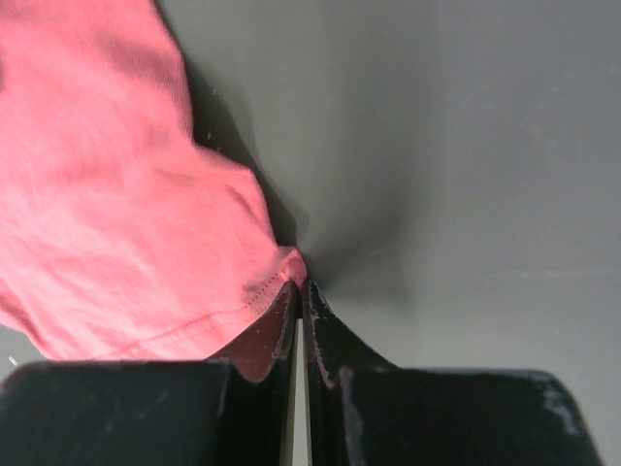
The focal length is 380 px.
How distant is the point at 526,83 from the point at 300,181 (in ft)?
0.231

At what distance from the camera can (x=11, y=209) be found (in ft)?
0.567

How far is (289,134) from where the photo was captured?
122mm

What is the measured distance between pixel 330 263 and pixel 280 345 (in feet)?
0.202

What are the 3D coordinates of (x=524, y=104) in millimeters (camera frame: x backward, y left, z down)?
(-100, -57, -35)

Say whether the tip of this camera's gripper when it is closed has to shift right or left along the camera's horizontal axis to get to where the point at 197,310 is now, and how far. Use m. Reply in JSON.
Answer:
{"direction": "left", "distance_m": 0.048}

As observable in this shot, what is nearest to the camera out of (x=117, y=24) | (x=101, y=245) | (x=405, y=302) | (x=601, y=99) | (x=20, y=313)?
(x=601, y=99)

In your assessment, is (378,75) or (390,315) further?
(390,315)

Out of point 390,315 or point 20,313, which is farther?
point 20,313

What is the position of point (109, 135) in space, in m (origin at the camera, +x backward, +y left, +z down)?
(-0.137, 0.073, -0.036)

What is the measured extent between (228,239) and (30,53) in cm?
9.3

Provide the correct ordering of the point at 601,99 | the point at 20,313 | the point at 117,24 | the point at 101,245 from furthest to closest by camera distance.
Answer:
the point at 20,313 > the point at 101,245 > the point at 117,24 > the point at 601,99

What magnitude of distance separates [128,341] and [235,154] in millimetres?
127

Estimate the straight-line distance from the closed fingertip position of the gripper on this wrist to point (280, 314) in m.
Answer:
0.044

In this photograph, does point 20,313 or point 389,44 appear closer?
point 389,44

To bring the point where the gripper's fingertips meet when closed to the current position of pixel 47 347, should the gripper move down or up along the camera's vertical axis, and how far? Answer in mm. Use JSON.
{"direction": "down", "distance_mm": 45}

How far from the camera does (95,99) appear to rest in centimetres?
13.1

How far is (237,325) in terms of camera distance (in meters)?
0.169

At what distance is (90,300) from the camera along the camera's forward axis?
0.188 metres

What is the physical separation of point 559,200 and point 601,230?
16mm

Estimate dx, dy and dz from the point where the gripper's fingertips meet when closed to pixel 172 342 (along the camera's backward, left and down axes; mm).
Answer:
(-37, 64, 32)

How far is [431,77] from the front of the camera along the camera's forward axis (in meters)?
0.102

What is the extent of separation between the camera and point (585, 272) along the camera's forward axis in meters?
0.118

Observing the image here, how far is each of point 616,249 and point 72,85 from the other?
0.184m

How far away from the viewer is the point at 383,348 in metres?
0.158

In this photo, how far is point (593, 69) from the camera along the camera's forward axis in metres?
0.092

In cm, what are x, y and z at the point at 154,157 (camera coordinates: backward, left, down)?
(-13.1, 5.4, -2.7)
